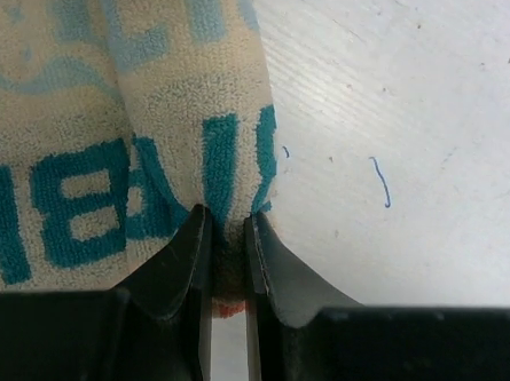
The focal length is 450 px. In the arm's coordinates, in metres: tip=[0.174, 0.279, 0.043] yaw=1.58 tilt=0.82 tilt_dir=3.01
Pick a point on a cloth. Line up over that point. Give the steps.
Cloth: at (65, 90)
Going straight down, the gripper lands at: (229, 218)
Error right in the picture ≈ -0.058 m
Error up in the picture ≈ 0.045 m
Picture right, in the arm's axes = (cos(yaw), sin(yaw)) = (cos(1.58), sin(1.58)) = (-0.009, 1.000)
Picture up, in the arm's axes = (-sin(yaw), cos(yaw)) = (-1.000, -0.009)
Move = error right × picture right + error up × picture up = -0.058 × (-0.009, 1.000) + 0.045 × (-1.000, -0.009) = (-0.044, -0.058) m
New position = tip + move = (0.174, 0.279) + (-0.044, -0.058) = (0.130, 0.221) m
Distance to move = √((-0.044)² + (-0.058)²) = 0.073 m
Already lined up (within 0.02 m)? 0.073 ≥ 0.02, so no
